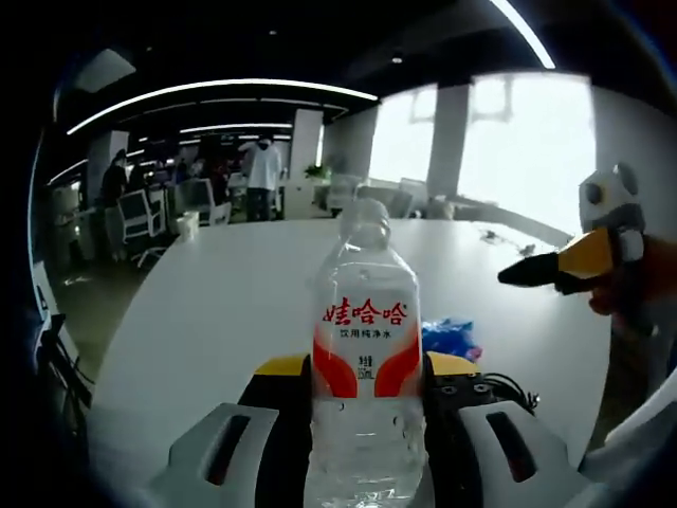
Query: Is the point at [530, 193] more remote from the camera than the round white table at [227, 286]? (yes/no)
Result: yes
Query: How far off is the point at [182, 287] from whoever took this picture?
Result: about 38.7 cm
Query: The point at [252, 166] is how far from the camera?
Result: about 227.5 cm
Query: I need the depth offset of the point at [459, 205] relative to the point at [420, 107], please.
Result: about -64.6 cm
